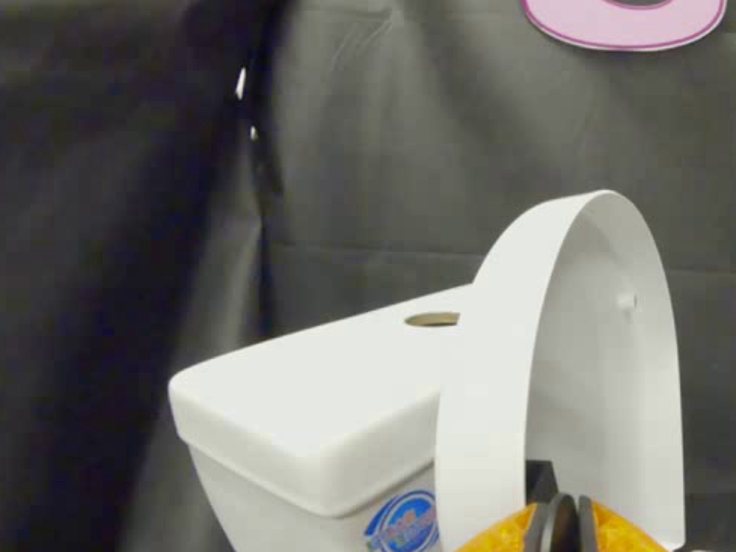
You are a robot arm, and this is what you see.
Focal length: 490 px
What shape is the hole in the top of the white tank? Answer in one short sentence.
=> The hole looks round, appearing as an oval from this angle.
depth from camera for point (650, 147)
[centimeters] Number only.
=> 49.5
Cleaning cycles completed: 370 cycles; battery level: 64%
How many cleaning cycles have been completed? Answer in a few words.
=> 370 cycles
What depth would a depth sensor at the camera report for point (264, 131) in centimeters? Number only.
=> 60.9
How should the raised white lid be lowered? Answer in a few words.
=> Slowly and gently, without slamming it.
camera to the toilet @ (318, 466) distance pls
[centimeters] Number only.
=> 15.4
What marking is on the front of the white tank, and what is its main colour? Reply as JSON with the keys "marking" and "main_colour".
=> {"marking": "logo sticker", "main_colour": "blue"}
